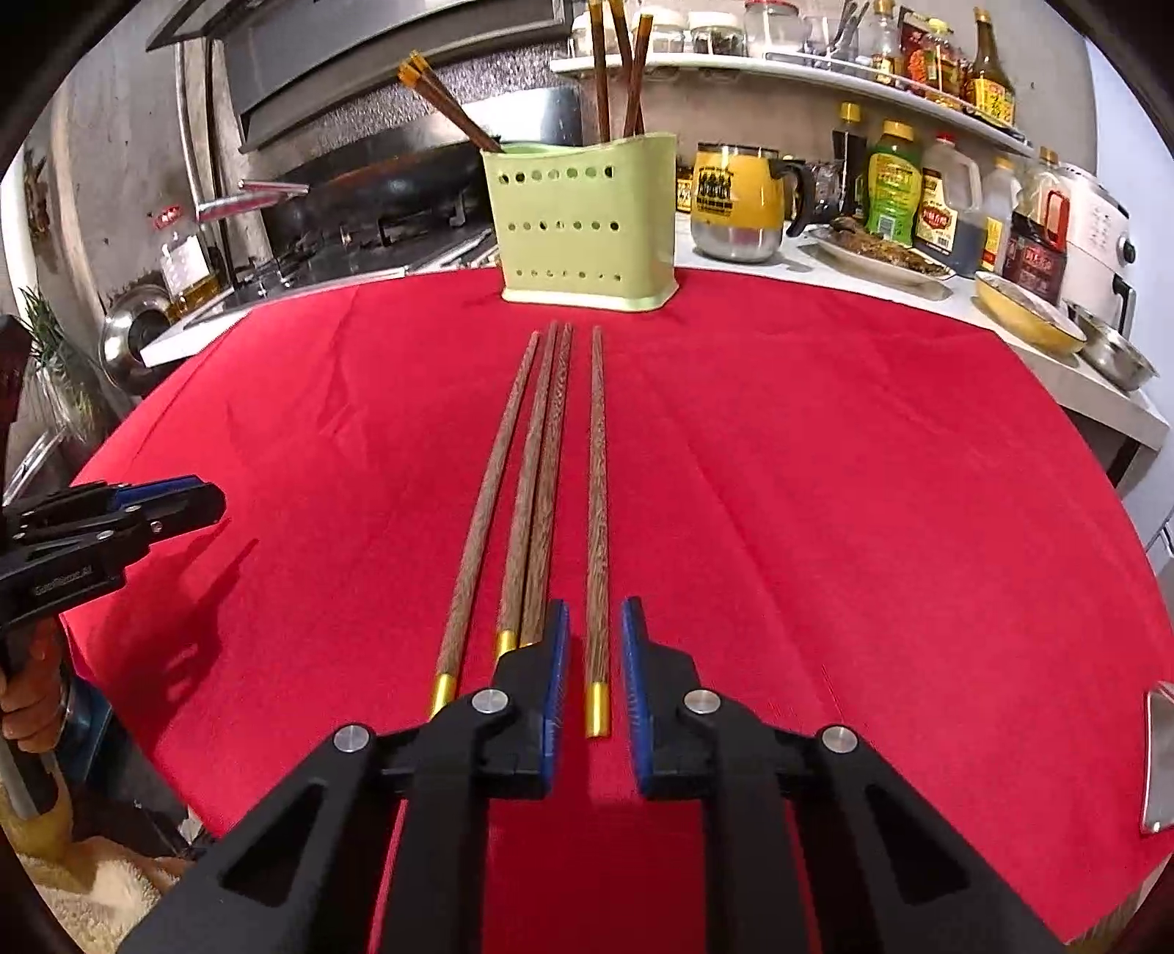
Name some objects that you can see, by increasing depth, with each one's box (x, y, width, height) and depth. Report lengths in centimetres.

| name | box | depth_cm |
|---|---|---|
| brown wooden chopstick | [586, 327, 24, 411] | 12.7 |
| brown wooden chopstick | [429, 332, 110, 386] | 13.1 |
| brown wooden chopstick | [496, 322, 62, 336] | 13.7 |
| brown wooden chopstick | [519, 324, 53, 323] | 14.7 |
| light green plastic basket | [483, 134, 195, 178] | 27.9 |
| yellow mug | [690, 143, 126, 119] | 36.8 |
| plate of food | [807, 217, 149, 70] | 40.0 |

